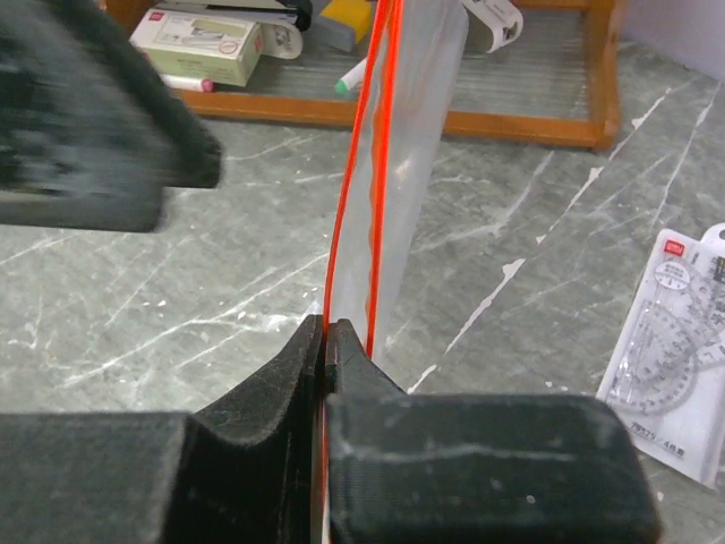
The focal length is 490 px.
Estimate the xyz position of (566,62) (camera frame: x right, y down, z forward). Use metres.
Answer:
(0.197, -0.201, 0.476)

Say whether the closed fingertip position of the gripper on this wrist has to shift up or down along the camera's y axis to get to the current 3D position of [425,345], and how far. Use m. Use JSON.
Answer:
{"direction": "down", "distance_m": 0.036}

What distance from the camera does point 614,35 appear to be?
0.427 meters

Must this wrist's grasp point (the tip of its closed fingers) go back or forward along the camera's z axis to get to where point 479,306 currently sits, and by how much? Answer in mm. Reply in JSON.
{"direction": "forward", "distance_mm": 230}

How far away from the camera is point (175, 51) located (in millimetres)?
433

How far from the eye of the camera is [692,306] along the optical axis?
0.367 metres

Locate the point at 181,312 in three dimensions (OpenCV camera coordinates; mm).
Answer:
(-144, 32, 386)

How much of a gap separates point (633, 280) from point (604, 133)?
4.81 inches

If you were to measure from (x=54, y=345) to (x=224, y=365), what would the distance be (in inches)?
5.53

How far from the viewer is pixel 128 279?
40.0 centimetres

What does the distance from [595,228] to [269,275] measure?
0.267m

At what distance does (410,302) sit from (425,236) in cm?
5.9

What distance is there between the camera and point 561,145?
1.439 feet

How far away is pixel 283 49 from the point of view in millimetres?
469

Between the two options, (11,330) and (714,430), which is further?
(11,330)

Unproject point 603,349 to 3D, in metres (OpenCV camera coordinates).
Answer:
(0.175, 0.056, 0.361)

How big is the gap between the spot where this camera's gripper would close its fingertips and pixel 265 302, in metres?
0.247

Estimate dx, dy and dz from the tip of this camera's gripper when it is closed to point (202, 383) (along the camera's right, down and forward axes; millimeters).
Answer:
(-109, 65, 212)

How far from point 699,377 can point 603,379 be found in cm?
6.6

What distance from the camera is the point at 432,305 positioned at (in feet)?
1.248

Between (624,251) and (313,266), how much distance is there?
24.8cm

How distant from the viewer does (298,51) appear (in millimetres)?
465

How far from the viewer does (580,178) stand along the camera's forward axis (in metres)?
0.423

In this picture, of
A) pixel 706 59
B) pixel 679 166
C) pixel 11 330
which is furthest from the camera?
pixel 706 59

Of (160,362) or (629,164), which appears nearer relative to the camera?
(160,362)

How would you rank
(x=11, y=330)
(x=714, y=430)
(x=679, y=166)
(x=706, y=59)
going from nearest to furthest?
1. (x=714, y=430)
2. (x=11, y=330)
3. (x=679, y=166)
4. (x=706, y=59)
